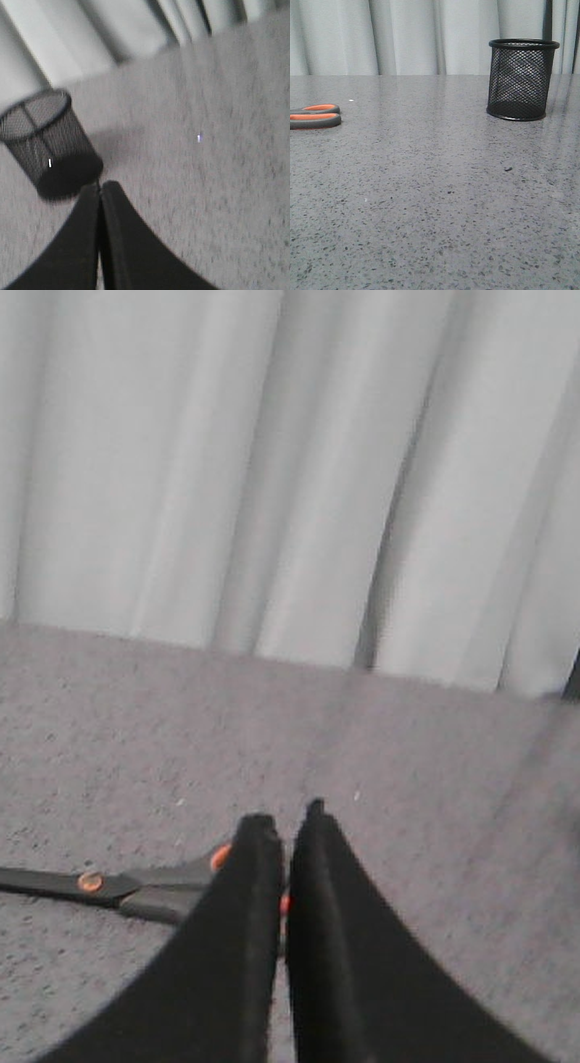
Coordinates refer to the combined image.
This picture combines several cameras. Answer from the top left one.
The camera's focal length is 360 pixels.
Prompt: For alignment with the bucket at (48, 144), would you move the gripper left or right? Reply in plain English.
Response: Left for the bucket at (48, 144).

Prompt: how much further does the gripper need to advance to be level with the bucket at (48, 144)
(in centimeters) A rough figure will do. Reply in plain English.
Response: 21 centimeters.

